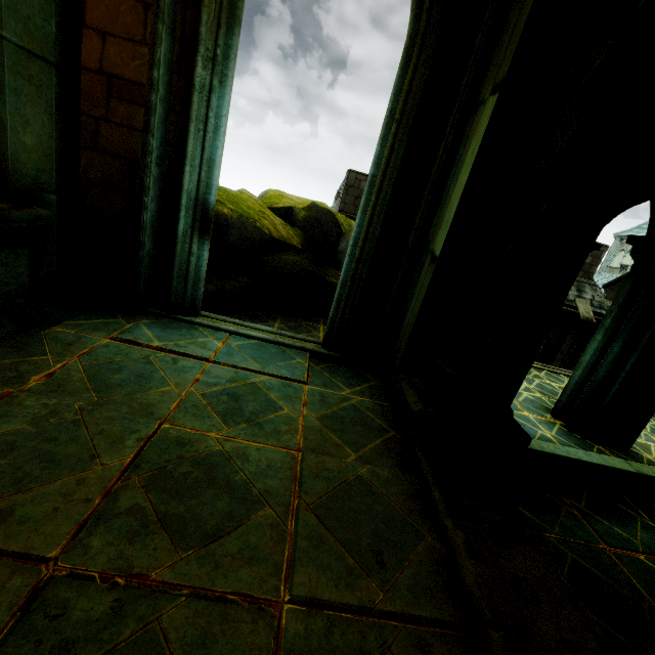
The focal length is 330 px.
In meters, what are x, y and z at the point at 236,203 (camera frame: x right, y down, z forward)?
(-2.02, -2.78, 7.32)

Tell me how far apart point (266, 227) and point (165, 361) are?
483 centimetres

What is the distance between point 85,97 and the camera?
11.3 feet

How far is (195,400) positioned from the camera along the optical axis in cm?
293

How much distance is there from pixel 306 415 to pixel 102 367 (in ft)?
6.35

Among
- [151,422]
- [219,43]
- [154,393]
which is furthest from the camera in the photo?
[219,43]

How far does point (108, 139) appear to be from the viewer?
3.58 meters

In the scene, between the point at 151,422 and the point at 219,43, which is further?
the point at 219,43

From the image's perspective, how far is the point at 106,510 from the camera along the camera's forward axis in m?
1.83

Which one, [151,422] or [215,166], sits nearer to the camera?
[151,422]

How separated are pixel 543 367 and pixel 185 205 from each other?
943 cm

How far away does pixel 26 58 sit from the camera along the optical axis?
2963 millimetres

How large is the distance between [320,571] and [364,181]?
56.0ft

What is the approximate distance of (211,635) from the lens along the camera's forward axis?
4.81 ft

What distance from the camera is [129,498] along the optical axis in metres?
1.92

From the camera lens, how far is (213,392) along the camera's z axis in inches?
123

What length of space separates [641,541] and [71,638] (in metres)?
5.48

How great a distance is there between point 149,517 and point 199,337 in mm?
2449

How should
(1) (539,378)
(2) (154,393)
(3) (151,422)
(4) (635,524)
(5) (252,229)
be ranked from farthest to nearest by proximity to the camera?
(1) (539,378) > (5) (252,229) > (4) (635,524) > (2) (154,393) > (3) (151,422)

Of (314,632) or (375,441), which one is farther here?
(375,441)

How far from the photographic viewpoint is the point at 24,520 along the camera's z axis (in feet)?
5.39

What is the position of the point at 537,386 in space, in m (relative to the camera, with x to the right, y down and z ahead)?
(4.77, 1.33, 7.42)

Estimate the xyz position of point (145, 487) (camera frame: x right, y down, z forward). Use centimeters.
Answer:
(-112, 99, 202)
